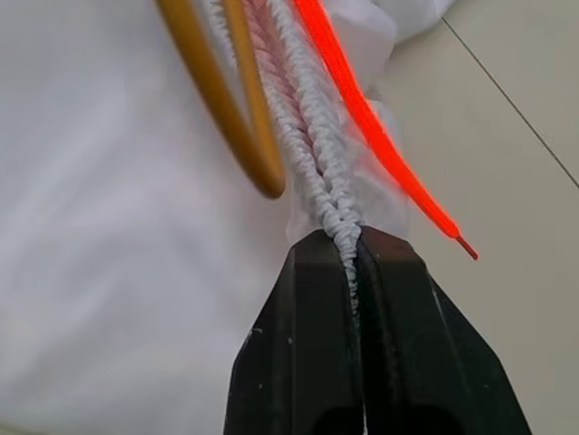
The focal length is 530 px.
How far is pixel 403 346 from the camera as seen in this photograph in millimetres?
65

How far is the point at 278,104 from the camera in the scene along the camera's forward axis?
4.28 inches

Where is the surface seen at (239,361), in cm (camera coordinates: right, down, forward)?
(-0.6, 1.9, 6.9)

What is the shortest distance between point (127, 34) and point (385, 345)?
0.182 m

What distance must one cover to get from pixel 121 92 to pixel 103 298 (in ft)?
0.264

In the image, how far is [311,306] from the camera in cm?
7.0

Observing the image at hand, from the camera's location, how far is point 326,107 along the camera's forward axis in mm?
105

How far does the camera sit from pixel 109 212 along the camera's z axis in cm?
17.1

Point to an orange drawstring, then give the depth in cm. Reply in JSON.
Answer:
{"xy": [346, 82], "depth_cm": 11.3}

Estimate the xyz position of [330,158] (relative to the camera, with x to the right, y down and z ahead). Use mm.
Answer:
(8, -11, 98)

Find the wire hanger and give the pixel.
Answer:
[193,24]

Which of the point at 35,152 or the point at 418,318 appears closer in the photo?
the point at 418,318

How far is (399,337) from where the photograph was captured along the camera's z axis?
0.066 m

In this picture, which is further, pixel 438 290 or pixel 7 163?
pixel 7 163

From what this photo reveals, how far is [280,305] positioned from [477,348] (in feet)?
0.084

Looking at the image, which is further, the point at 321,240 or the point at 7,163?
the point at 7,163

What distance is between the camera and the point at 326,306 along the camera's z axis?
7.0cm

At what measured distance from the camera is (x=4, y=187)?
17.0 cm

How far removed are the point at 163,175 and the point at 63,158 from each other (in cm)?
3.4
